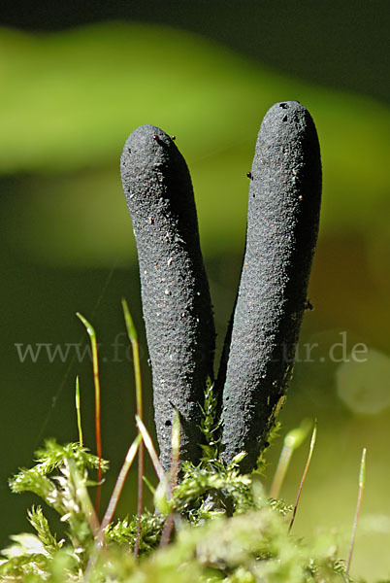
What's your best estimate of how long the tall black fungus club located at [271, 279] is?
0.053 meters.
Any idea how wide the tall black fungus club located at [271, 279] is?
0.009 meters.
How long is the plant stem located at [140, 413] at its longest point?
0.032 meters.
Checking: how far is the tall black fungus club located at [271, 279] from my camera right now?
0.121 meters.
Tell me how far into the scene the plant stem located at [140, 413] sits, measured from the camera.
0.113 meters.
